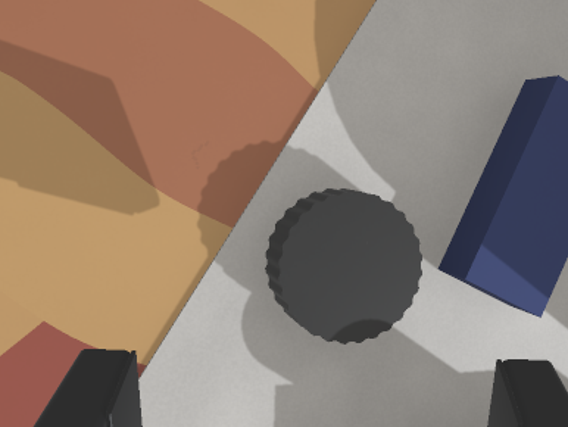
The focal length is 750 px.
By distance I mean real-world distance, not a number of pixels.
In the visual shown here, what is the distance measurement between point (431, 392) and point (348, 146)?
70 millimetres

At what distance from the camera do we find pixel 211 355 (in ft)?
0.608

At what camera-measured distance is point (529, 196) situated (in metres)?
0.186

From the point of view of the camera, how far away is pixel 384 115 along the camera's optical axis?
0.626ft

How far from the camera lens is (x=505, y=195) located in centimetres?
18.5

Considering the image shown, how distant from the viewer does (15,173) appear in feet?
0.562

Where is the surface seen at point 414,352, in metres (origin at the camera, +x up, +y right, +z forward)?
(-0.037, 0.035, 0.199)

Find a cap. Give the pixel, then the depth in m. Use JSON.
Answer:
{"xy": [343, 264], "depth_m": 0.178}

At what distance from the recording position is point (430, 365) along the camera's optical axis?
20.1 cm

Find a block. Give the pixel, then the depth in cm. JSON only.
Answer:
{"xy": [534, 193], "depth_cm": 18.7}

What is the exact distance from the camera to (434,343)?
201mm

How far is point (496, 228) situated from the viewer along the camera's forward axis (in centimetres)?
18.5

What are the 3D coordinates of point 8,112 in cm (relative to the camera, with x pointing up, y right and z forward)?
(2.3, -6.1, 17.0)
